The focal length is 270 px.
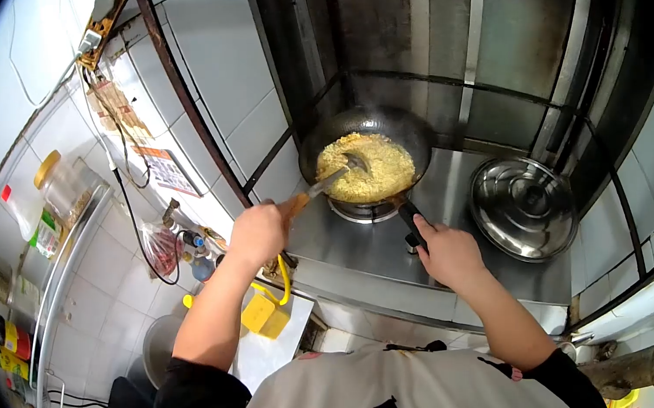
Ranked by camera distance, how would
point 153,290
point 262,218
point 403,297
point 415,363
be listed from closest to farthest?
point 415,363 < point 262,218 < point 403,297 < point 153,290

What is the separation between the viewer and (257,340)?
0.773 m

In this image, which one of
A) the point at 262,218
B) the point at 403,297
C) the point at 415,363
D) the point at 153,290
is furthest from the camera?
the point at 153,290

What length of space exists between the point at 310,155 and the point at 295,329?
0.526 metres

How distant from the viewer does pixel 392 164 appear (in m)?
0.629

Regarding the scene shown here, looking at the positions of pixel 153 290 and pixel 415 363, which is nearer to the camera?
pixel 415 363

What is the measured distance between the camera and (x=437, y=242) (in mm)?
351

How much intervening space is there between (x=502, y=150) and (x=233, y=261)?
0.882m

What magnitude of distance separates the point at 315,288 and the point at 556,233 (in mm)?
659

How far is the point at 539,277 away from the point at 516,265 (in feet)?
0.340

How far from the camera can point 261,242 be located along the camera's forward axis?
35.1 centimetres

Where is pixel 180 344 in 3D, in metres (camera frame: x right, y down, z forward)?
(-0.206, 0.188, 0.290)

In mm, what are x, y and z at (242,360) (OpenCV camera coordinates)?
(-286, 499, 730)

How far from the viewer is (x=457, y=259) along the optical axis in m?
0.327

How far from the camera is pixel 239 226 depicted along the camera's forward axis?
0.369m

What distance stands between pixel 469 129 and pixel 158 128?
2.796 ft

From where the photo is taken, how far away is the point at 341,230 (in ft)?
2.906

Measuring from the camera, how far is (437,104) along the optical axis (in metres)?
0.731

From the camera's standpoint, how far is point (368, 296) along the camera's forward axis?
0.639 m

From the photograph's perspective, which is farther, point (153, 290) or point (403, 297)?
point (153, 290)

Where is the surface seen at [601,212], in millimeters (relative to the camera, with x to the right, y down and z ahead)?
(661, 24, 395)

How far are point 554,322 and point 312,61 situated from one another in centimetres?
102.2
